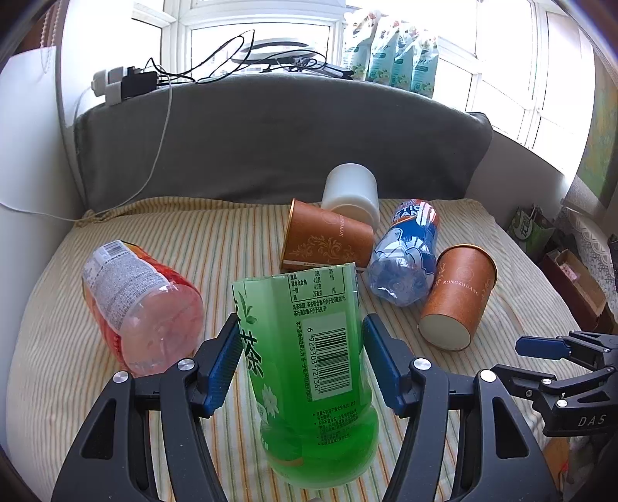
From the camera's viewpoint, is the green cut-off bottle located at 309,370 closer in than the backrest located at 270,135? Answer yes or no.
yes
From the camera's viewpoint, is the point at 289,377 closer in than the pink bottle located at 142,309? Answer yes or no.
yes
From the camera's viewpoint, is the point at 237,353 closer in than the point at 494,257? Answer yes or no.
yes
